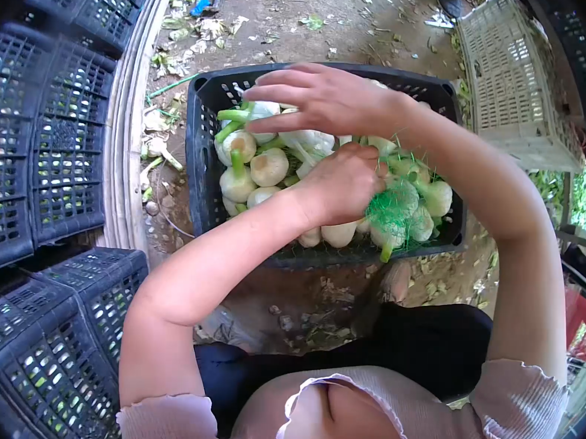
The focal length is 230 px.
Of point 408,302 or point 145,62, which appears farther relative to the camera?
point 408,302

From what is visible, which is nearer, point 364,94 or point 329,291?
point 364,94

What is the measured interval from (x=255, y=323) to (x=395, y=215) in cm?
48.7

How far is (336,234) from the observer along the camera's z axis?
1.040 feet

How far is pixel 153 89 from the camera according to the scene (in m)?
0.473

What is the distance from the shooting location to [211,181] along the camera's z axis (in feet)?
1.164

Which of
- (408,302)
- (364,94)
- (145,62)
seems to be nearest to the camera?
(364,94)

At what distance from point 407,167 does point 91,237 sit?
0.747 m

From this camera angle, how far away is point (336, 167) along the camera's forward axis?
0.747 ft

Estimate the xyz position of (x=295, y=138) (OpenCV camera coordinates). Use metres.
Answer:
(0.004, -0.100, 0.271)

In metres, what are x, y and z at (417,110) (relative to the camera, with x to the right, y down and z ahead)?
(0.111, -0.099, 0.169)

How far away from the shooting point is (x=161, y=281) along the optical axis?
0.586ft

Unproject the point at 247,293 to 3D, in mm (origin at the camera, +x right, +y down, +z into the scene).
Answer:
(-117, 191, 571)

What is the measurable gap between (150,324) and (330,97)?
0.867 ft

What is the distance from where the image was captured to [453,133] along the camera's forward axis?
0.519 feet

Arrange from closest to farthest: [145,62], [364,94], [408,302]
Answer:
[364,94]
[145,62]
[408,302]

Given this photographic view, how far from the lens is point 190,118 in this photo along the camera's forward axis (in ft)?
0.934

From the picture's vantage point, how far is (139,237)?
0.457 m

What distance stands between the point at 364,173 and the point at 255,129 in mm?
122

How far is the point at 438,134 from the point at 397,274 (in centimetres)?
43.8

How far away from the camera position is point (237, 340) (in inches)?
19.59

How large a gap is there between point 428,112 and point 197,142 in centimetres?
29.3
